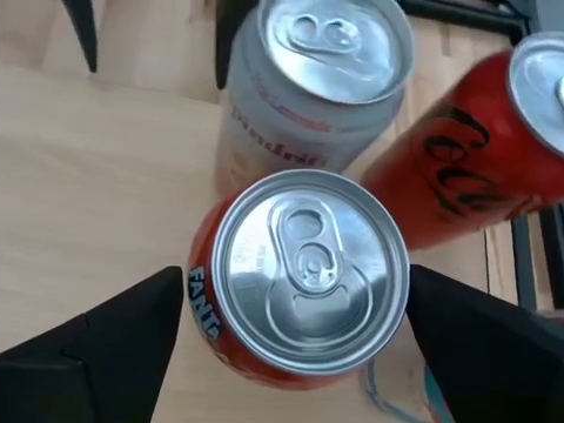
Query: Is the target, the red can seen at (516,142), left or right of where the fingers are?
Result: Pretty sure it's right.
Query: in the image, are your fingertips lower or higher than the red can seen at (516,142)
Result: In the image, the fingertips appear lower than the red can seen at (516,142).
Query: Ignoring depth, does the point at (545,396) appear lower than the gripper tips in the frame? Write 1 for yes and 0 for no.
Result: 1.
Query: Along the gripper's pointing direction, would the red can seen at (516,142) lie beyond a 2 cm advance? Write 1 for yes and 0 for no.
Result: 1
